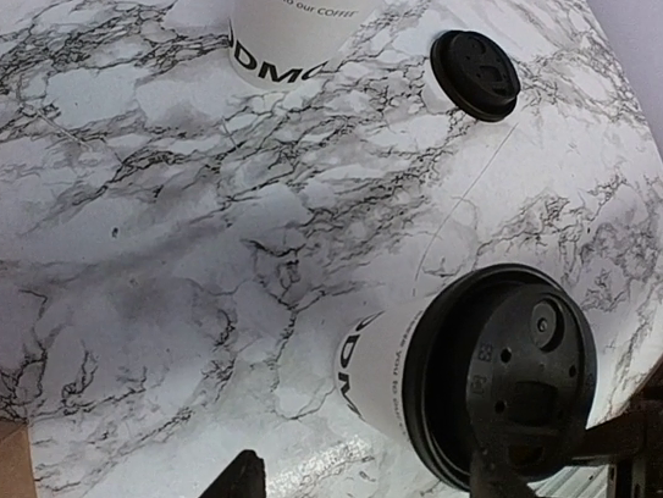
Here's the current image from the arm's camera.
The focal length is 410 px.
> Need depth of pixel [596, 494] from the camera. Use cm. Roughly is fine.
29
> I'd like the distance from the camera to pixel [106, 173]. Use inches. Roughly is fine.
8
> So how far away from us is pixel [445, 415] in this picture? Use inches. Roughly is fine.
5
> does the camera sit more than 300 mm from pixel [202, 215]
no
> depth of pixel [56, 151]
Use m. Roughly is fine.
0.19
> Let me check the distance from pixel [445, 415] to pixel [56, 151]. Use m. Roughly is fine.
0.23
